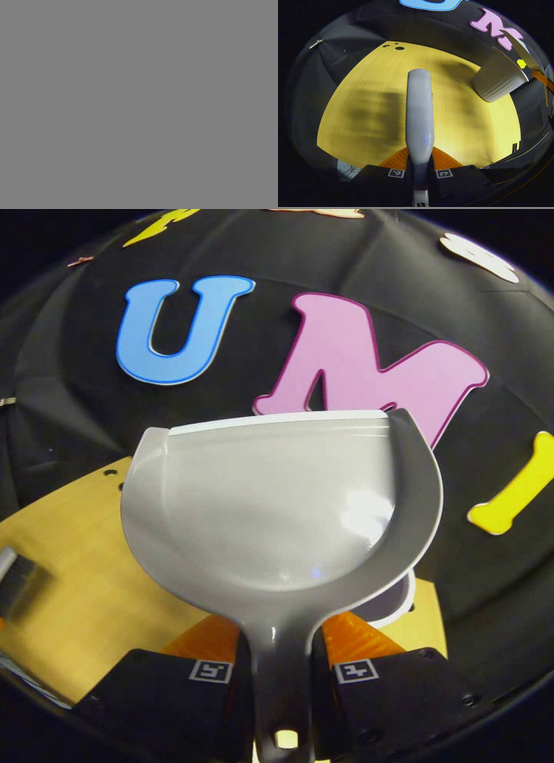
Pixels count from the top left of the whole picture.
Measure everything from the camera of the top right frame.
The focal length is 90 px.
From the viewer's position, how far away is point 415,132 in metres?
0.10

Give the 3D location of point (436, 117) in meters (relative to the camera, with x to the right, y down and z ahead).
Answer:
(0.049, 0.038, 0.217)

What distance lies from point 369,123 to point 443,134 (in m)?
0.17

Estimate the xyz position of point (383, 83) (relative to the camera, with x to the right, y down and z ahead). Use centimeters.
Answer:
(-9.0, -6.3, 24.1)

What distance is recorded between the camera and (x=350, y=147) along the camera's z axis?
14.6cm

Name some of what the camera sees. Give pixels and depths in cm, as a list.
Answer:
- broom [419, 112]: 10.3 cm
- counter [375, 109]: 20.2 cm
- bin [497, 79]: 19.8 cm

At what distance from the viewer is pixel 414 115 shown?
0.336 ft

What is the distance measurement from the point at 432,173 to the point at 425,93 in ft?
0.34

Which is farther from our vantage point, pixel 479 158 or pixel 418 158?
pixel 479 158

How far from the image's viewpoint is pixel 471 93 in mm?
285

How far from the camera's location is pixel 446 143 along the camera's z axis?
18.9 centimetres

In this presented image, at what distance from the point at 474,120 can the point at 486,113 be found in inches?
3.03

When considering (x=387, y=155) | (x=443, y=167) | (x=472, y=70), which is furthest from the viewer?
(x=472, y=70)

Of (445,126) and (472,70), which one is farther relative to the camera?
(472,70)

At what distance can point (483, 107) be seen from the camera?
266mm

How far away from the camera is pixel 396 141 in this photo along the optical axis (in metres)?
0.18

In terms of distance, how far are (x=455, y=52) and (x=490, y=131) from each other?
46.2 centimetres

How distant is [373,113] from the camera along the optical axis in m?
0.20
